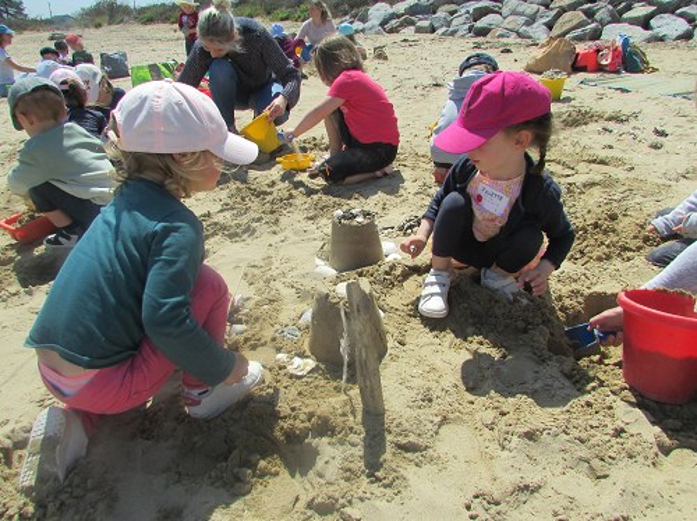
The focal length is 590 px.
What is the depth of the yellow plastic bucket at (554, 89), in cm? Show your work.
Endpoints: (539, 80), (565, 80)
True size ≈ 25.0 cm
Size in the image = 565 − 539 = 26 px
Distance = focal length × true size / size in the image = 590 × 25.0 / 26 = 567.3 cm
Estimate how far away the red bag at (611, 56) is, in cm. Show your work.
Endpoints: (613, 39), (613, 72)
True size ≈ 39.8 cm
Size in the image = 72 − 39 = 33 px
Distance = focal length × true size / size in the image = 590 × 39.8 / 33 = 711.6 cm
